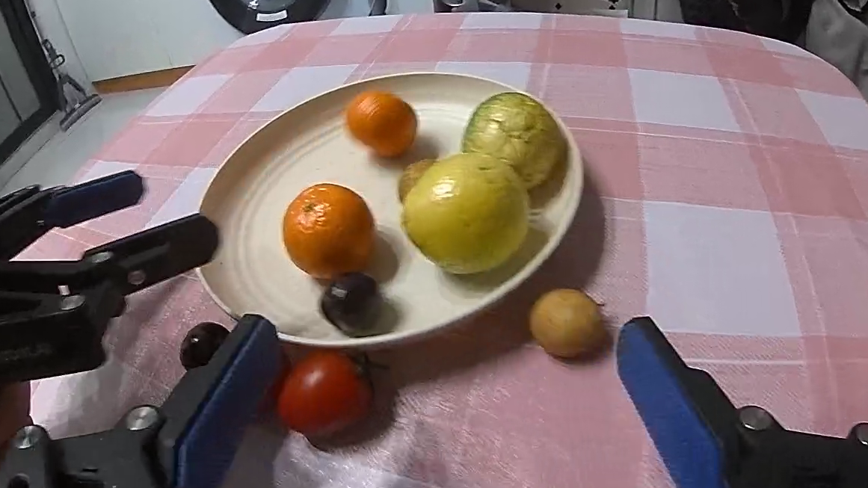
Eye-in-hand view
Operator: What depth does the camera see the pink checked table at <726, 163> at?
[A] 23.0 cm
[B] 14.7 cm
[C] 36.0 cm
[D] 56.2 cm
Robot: A
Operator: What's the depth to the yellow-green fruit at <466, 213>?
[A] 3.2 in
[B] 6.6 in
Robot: B
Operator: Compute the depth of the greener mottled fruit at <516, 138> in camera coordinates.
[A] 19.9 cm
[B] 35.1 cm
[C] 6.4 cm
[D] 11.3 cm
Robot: A
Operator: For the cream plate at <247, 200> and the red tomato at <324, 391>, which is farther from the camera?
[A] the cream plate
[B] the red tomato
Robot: A
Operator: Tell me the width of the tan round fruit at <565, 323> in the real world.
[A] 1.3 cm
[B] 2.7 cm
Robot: B
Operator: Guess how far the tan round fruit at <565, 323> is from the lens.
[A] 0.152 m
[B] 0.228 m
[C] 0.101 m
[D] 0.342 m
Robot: A
